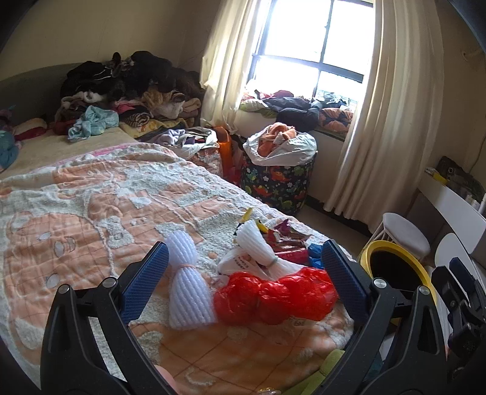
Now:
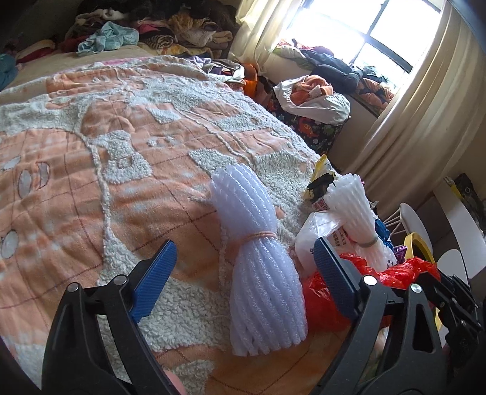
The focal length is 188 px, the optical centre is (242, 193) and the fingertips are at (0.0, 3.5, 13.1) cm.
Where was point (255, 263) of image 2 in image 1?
[179, 281]
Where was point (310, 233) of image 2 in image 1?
[219, 263]
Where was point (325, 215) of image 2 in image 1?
[232, 251]
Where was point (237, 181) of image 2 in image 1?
[172, 240]
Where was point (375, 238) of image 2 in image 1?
[274, 260]
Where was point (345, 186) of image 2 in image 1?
[240, 230]
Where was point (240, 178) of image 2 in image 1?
[174, 238]
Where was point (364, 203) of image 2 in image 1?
[256, 238]
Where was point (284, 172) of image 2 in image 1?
[224, 227]
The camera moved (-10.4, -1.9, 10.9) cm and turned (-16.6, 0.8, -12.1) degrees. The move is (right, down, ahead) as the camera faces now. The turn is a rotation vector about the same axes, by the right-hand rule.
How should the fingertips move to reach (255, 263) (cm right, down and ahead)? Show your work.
Match in image 1: (179, 281)
Lens distortion: too large to triangulate
Estimated depth: about 11.2 cm
Right of the camera: about 0.8 cm
Down from the camera: about 4.4 cm
Offset = (right, down, depth) - fingertips = (0.8, 4.4, 11.2) - (0.0, 3.5, 13.1) = (0.8, 0.9, -1.9) cm
Is that point where the fingertips would close? yes
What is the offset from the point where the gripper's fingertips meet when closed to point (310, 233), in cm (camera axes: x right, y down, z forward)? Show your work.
Match in image 1: (219, 263)
Lens distortion: too large to triangulate
Estimated depth: about 14.7 cm
Right of the camera: about 5.7 cm
Down from the camera: about 3.3 cm
Offset = (right, down, depth) - fingertips = (5.7, 3.3, 14.7) - (0.0, 3.5, 13.1) = (5.7, -0.2, 1.6) cm
Is that point where the fingertips would close? no
